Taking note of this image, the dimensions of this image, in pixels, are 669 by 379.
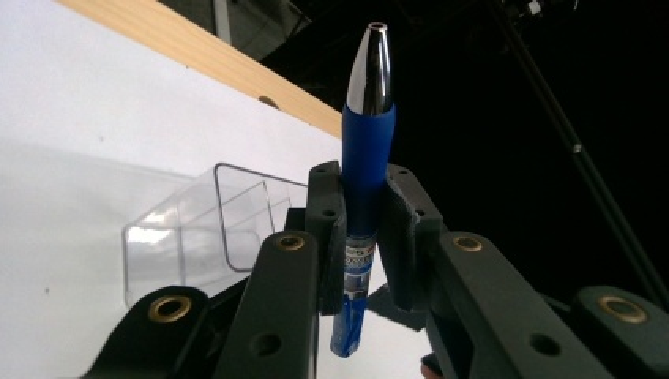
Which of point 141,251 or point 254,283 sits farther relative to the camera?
point 141,251

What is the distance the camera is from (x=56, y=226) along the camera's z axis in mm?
204

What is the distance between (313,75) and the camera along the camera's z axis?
1.426 meters

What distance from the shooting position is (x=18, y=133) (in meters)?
0.207

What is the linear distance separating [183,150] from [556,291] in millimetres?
992

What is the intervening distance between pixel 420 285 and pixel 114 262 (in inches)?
8.54

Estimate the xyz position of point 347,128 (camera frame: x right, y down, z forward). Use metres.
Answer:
(0.004, -0.016, 0.091)

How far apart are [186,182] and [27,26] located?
14.9 centimetres

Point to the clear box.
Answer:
(198, 229)

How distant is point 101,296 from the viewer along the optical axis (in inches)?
8.24

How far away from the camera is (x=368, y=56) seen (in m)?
0.080

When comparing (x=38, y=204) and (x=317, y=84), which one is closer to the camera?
(x=38, y=204)

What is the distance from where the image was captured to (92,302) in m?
0.204

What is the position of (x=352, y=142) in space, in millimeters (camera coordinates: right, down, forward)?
(5, -13, 92)

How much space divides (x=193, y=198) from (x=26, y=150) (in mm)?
113

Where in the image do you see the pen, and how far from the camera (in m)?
(365, 190), 0.099 m

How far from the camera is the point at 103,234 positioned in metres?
0.223

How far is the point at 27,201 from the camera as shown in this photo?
19.8 centimetres
